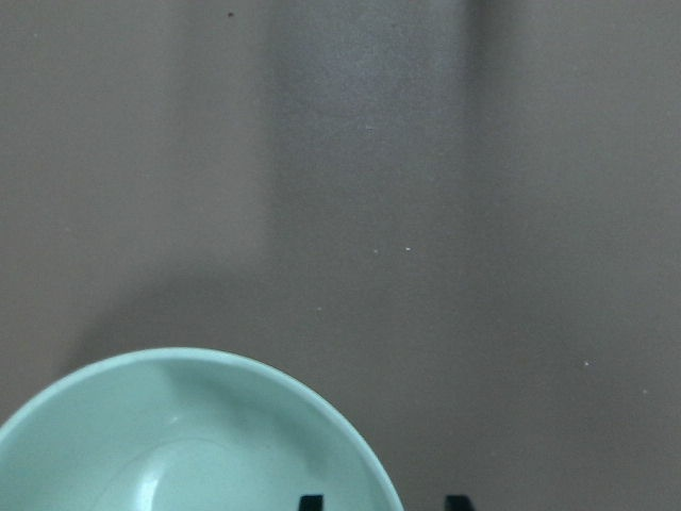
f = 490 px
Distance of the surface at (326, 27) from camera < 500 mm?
Yes.
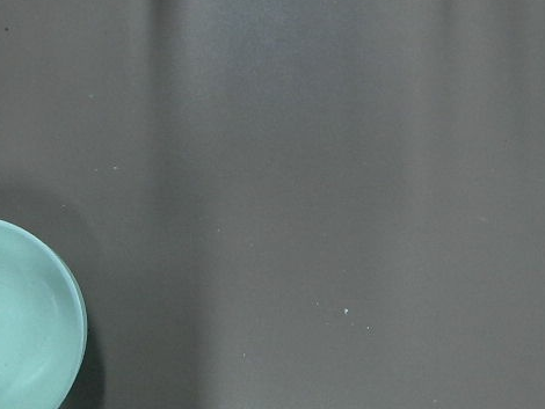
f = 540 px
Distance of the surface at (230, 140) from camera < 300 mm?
No.
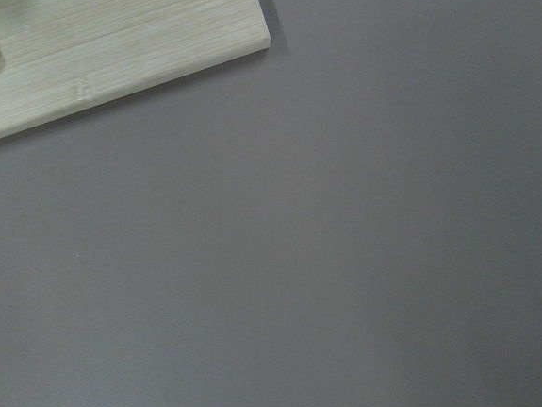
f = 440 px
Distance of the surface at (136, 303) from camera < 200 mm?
No.
